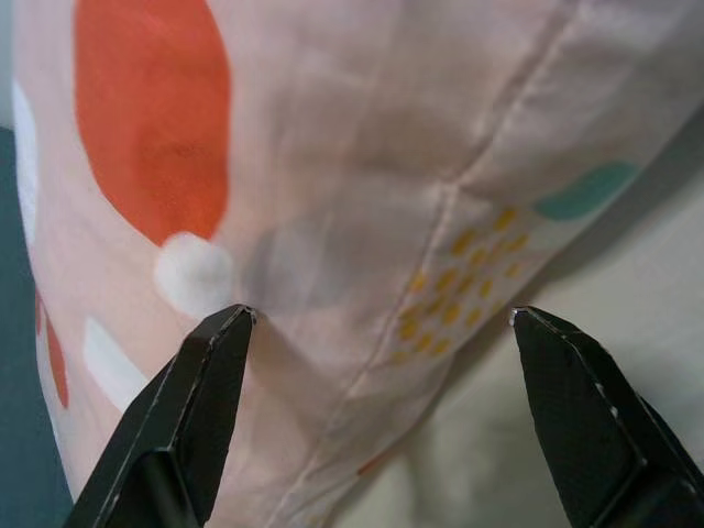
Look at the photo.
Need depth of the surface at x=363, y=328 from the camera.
100 millimeters

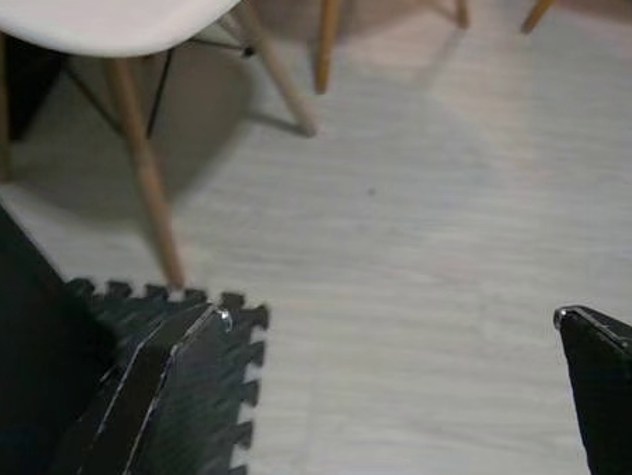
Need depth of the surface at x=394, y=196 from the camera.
933 millimeters

